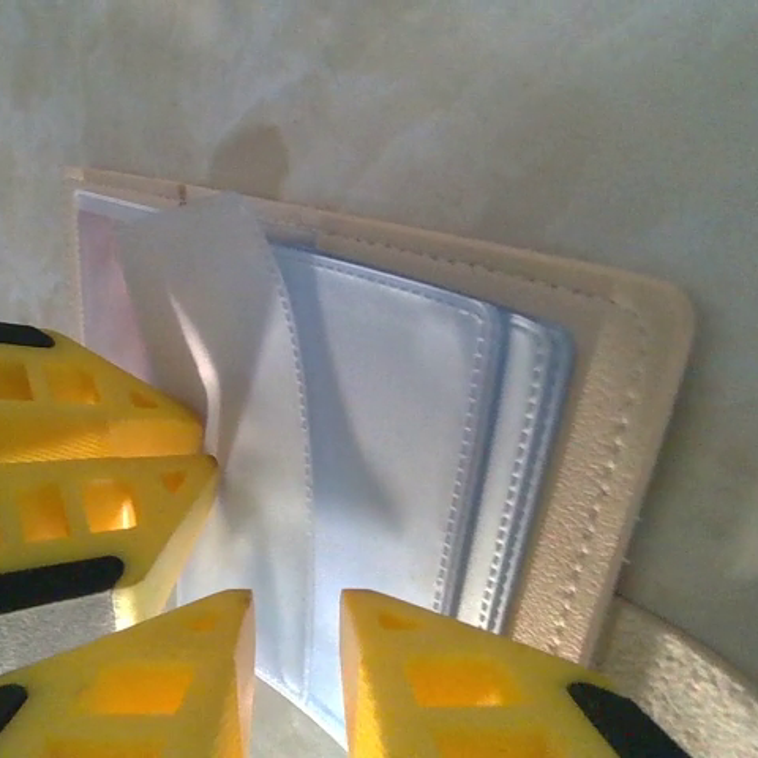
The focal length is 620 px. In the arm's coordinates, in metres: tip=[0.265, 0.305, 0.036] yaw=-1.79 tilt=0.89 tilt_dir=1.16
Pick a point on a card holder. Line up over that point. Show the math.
Card holder: pixel (641, 411)
Spot straight below the gripper: (404, 561)
Error right in the picture ≈ 0.034 m
Error up in the picture ≈ 0.037 m
Picture right, in the arm's axes = (cos(yaw), sin(yaw)) = (cos(-1.79), sin(-1.79)) = (-0.217, -0.976)
Picture up, in the arm's axes = (-sin(yaw), cos(yaw)) = (0.976, -0.217)
Move = error right × picture right + error up × picture up = 0.034 × (-0.217, -0.976) + 0.037 × (0.976, -0.217) = (0.029, -0.041) m
Goal = tip + move = (0.265, 0.305) + (0.029, -0.041) = (0.294, 0.264) m
Distance to move = √(0.029² + (-0.041)²) = 0.050 m
Lined up before moving (within 0.02 m)? 0.050 ≥ 0.02, so no
